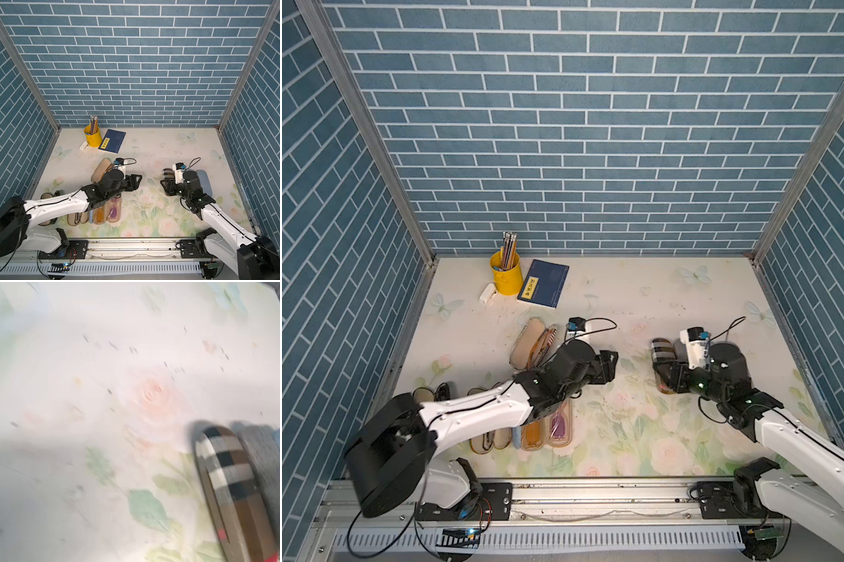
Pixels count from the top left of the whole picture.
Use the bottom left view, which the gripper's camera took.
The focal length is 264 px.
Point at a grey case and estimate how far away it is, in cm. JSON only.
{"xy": [267, 479], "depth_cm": 31.0}
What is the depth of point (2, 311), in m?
0.245
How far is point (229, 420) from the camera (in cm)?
37.1
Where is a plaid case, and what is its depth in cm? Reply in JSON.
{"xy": [233, 499], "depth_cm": 26.7}
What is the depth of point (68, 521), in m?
0.212
